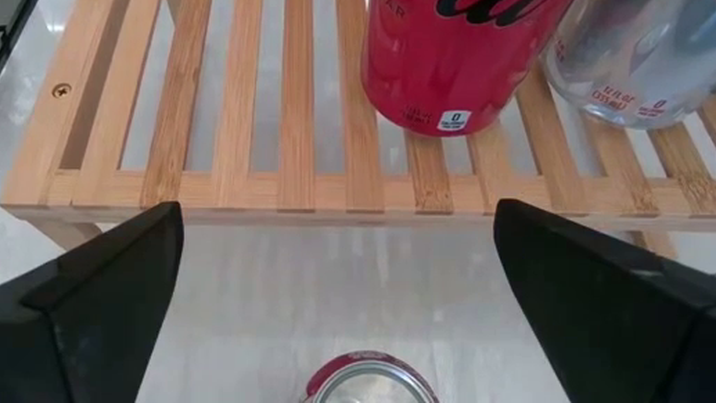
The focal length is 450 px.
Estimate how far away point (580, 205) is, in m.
0.177
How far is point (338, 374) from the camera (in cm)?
18.8
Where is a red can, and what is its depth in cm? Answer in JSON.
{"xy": [370, 381], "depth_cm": 18.6}
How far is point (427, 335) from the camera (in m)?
0.306
